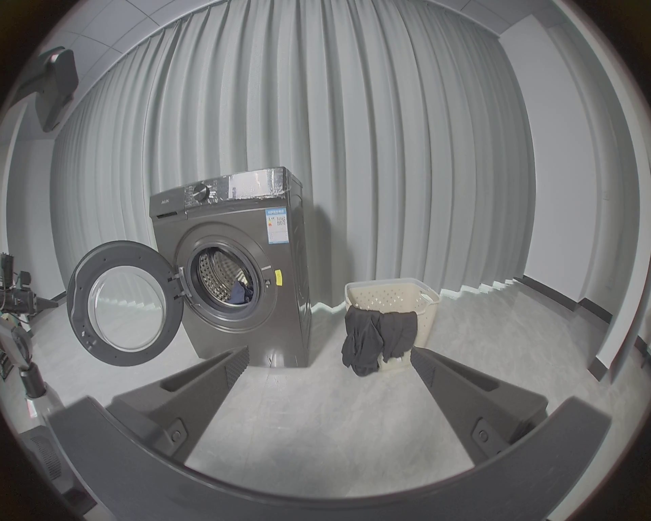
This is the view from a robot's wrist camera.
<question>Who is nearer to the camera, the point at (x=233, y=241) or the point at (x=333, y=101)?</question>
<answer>point at (x=233, y=241)</answer>
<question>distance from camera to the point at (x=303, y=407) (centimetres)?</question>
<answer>56.4</answer>
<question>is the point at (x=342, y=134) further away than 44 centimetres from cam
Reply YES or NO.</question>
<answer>YES.</answer>
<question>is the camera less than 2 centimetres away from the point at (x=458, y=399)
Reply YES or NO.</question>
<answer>NO.</answer>
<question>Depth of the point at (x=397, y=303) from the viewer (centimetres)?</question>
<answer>87.3</answer>
